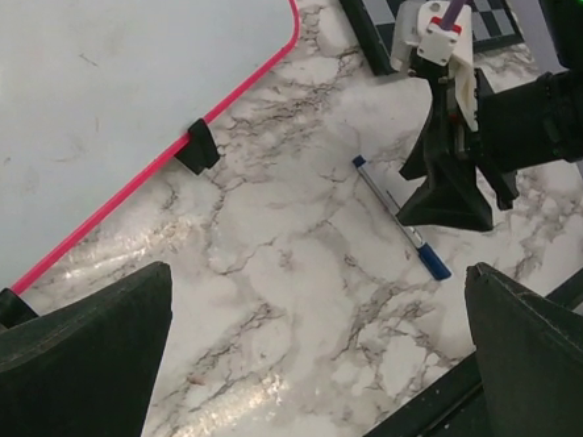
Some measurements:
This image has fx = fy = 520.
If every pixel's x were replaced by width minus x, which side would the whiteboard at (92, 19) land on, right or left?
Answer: right
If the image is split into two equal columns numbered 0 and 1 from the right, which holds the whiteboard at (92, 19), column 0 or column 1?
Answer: column 1
